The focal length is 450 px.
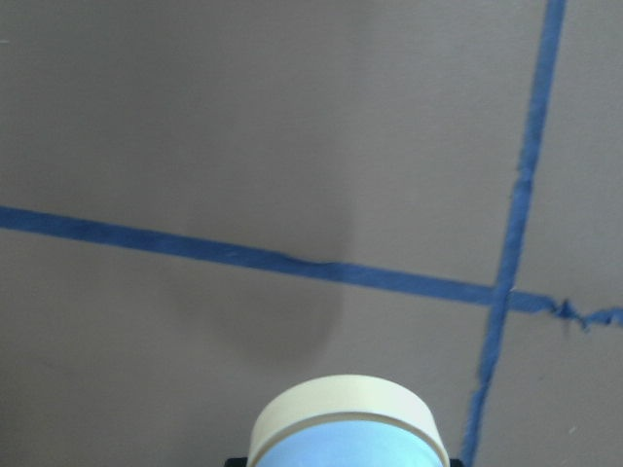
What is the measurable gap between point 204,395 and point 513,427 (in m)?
0.156

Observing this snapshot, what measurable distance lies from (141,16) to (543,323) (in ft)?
0.804

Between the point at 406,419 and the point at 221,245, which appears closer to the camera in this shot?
the point at 406,419

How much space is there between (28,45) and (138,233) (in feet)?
0.323

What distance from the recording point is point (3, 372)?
211mm

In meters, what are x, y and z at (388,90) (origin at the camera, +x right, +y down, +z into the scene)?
(0.037, -0.070, 0.218)

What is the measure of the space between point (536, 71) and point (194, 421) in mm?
240

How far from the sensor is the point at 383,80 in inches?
8.57

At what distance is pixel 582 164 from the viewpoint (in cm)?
22.7

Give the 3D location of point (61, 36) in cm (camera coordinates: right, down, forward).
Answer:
(-11.4, -9.1, 20.5)

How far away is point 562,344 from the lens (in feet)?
0.757

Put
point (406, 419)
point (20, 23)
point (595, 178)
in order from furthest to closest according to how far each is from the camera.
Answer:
1. point (595, 178)
2. point (20, 23)
3. point (406, 419)

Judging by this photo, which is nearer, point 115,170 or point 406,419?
point 406,419

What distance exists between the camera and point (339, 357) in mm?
223

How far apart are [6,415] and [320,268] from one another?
0.164 m

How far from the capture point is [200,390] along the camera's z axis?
0.716ft

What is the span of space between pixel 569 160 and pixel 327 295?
0.456ft

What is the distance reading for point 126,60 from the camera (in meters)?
0.208

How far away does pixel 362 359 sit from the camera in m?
0.223

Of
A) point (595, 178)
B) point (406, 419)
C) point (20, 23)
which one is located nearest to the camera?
point (406, 419)

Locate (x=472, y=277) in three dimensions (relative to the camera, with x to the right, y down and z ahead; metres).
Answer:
(0.080, 0.021, 0.226)

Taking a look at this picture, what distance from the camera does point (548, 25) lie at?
0.729 ft
